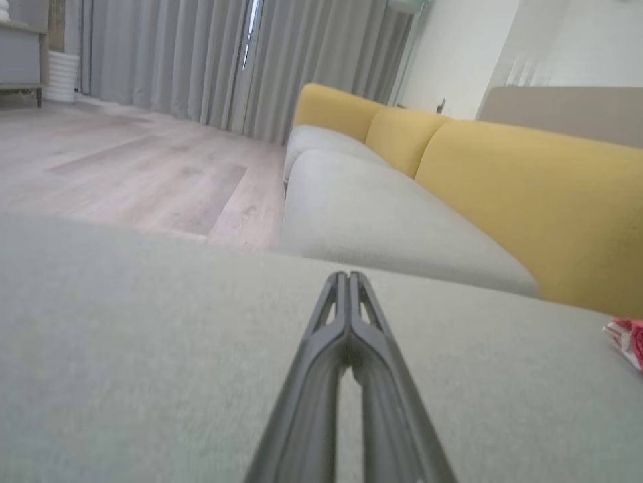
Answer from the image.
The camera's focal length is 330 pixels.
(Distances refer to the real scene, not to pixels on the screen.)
[INFO] Distance (the spot at (x=568, y=119), the spot at (x=205, y=320)): 57 inches.
[INFO] real distance the spot at (x=388, y=62) to the spot at (x=449, y=35): 44 inches.
[INFO] d(the spot at (x=617, y=36), the spot at (x=31, y=364)): 80 inches.
[INFO] depth of the spot at (x=256, y=388): 8 inches.
[INFO] the spot at (x=617, y=36) distance from viewpoint: 51 inches.
[INFO] depth to the spot at (x=31, y=364): 8 inches.
